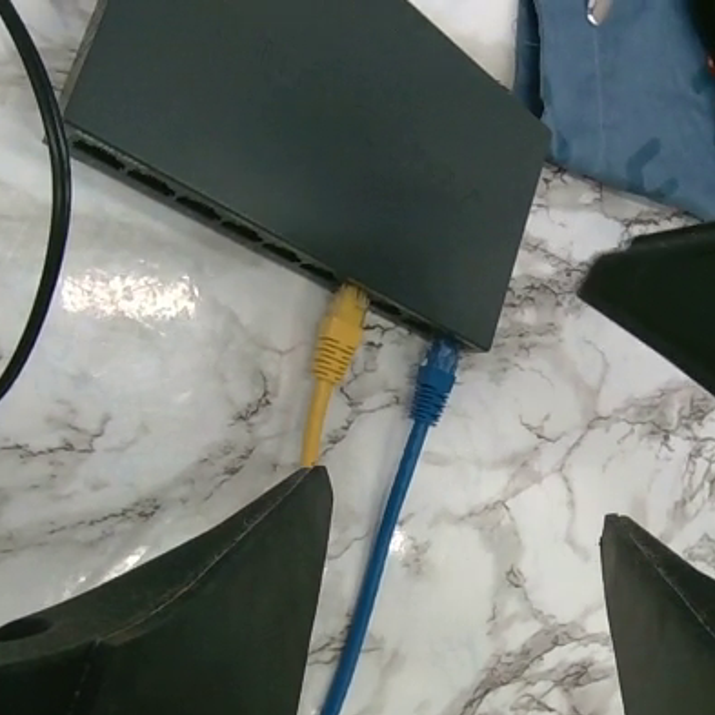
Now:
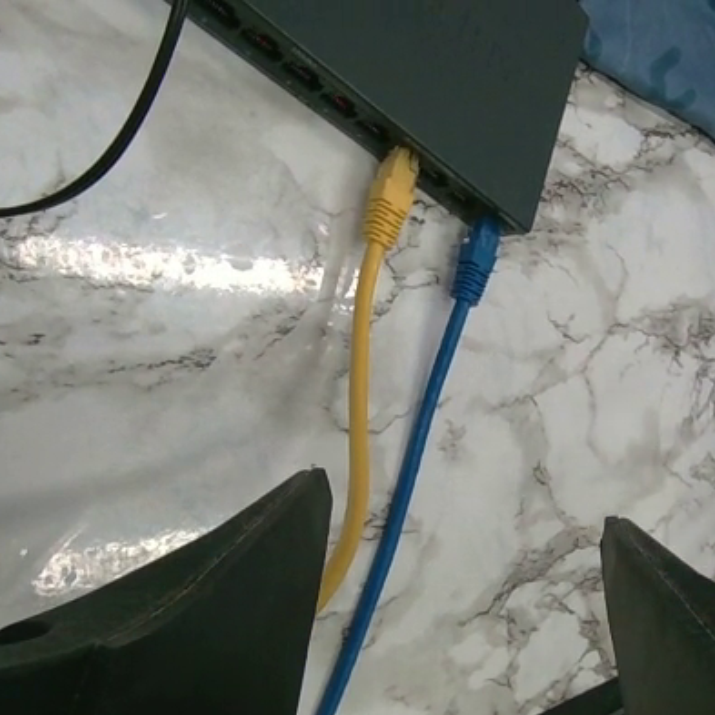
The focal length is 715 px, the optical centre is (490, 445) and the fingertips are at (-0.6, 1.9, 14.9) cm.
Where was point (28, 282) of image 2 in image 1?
out of view
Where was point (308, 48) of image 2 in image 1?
[241, 210]
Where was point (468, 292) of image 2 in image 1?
[425, 414]
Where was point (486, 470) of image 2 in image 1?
[454, 580]
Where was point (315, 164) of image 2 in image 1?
[263, 306]
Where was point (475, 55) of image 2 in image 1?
[425, 187]
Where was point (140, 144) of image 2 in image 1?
[80, 312]
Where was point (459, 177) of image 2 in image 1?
[409, 308]
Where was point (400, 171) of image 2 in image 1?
[348, 308]
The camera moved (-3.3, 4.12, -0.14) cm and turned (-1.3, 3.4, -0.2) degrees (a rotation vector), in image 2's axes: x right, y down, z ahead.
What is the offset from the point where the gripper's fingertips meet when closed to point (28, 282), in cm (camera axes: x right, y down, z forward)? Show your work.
In image 1: out of view, so can't triangulate
Depth ≈ 18.3 cm
Right of the camera ≈ -12.0 cm
Down from the camera ≈ -4.2 cm
From the fingertips = (right, down, depth) − fingertips = (-12.0, -4.2, 18.3) − (-0.6, 1.9, 14.9) = (-11.4, -6.1, 3.4) cm
Between the fingers? no
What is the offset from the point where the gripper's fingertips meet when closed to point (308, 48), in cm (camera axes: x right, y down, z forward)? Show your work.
In image 1: (241, 210)
Lens distortion: small
Corrected for the turn = (241, 210) rotated by (1.3, -3.4, 0.2) degrees = (191, 185)
Disparity in y = 185 − 48 = 137 px
Pixels from centre = 185 − 445 = -260 px
Depth = (focal length × move down − pixels from centre × move ahead) ÷ disparity = (715 × 4.12 − (-260) × (-0.14)) ÷ 137 = (2945.8 − 36.4) ÷ 137 = 2909.4 ÷ 137 = 21.2 cm
Right of the camera ≈ -5.5 cm
Down from the camera ≈ -11.9 cm
From the fingertips = (right, down, depth) − fingertips = (-5.5, -11.9, 21.2) − (-0.6, 1.9, 14.9) = (-4.9, -13.8, 6.3) cm
Between the fingers? no
